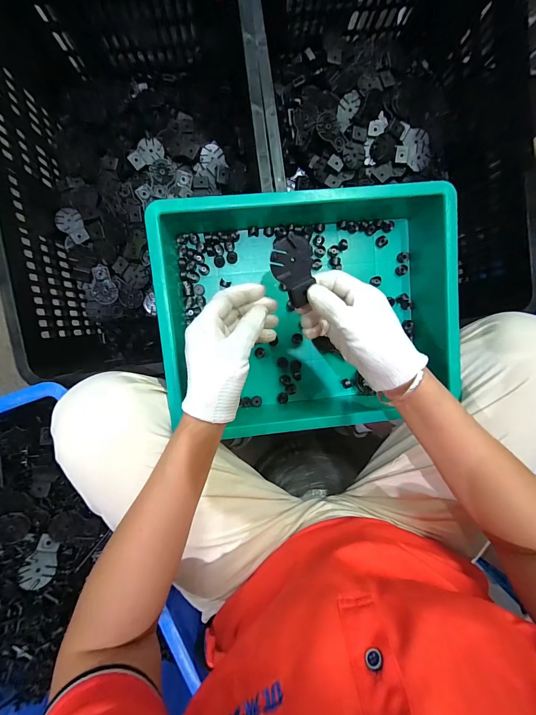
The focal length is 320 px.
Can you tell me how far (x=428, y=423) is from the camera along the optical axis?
0.295 metres

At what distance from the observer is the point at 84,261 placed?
0.527 m

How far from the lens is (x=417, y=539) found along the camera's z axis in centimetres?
39.0

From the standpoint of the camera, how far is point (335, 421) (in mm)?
378

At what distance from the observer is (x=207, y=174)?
53.9 centimetres

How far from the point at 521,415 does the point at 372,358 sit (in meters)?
0.203

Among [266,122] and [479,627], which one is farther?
[266,122]

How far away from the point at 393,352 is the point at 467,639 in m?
0.204

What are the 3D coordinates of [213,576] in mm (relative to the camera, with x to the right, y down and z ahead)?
(-65, 262, 379)

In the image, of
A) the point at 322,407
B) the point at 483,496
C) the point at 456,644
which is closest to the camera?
the point at 456,644

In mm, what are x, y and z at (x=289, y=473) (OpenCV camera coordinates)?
(44, 236, 641)

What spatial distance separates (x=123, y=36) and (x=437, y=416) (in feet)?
2.350

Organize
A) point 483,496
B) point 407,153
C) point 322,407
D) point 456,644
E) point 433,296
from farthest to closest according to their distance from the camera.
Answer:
point 407,153 > point 322,407 > point 433,296 > point 483,496 > point 456,644

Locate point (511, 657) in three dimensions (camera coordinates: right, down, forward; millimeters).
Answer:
(152, 188, 198)

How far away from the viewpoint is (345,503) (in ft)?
1.522

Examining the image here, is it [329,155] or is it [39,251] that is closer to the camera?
[39,251]

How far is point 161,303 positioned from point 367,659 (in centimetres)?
34.4

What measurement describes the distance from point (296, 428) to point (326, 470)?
295mm

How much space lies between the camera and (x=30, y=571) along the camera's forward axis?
1.327ft

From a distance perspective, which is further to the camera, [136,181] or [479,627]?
[136,181]

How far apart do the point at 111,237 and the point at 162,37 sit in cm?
33.6

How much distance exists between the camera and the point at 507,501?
280mm

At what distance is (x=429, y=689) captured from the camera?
187mm
